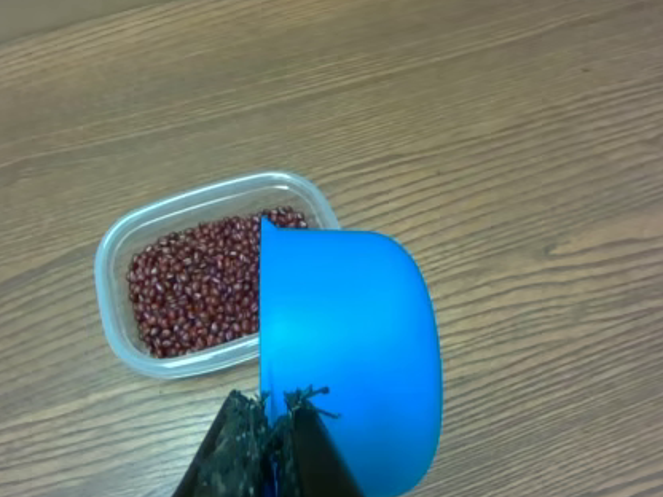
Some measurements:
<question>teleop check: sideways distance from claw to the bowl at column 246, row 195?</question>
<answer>Left: 2.7 centimetres</answer>
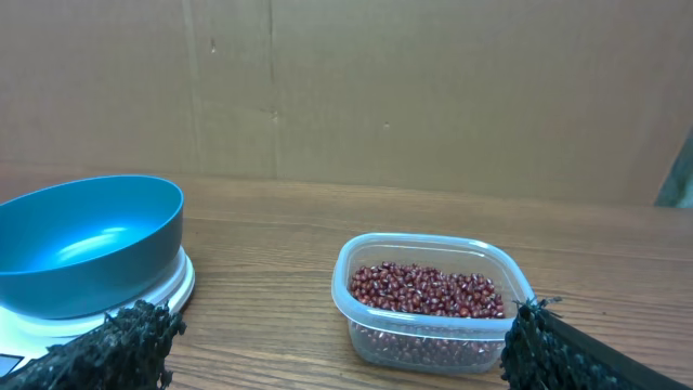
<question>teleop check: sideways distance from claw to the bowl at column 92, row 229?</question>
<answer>Left: 27.2 centimetres</answer>
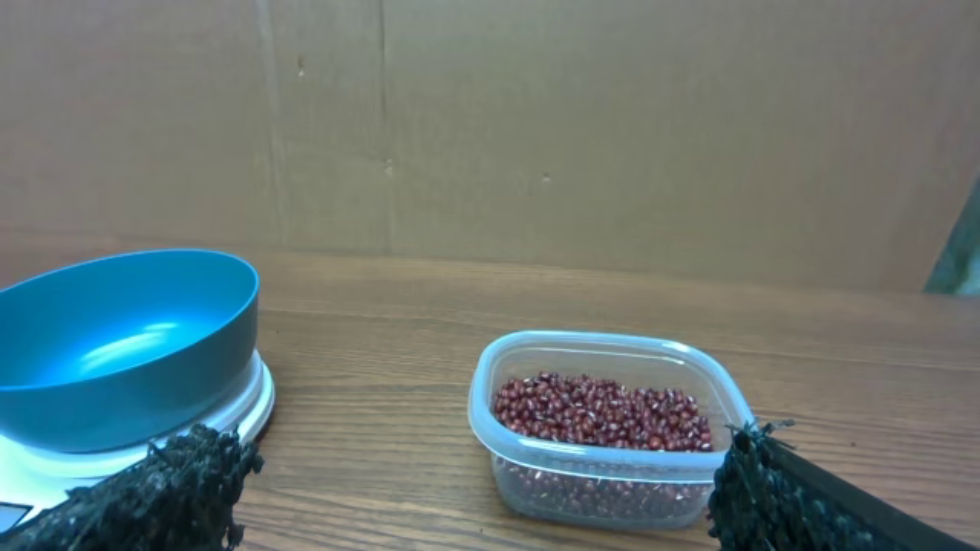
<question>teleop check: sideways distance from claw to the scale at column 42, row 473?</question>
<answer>Left: 25.0 centimetres</answer>
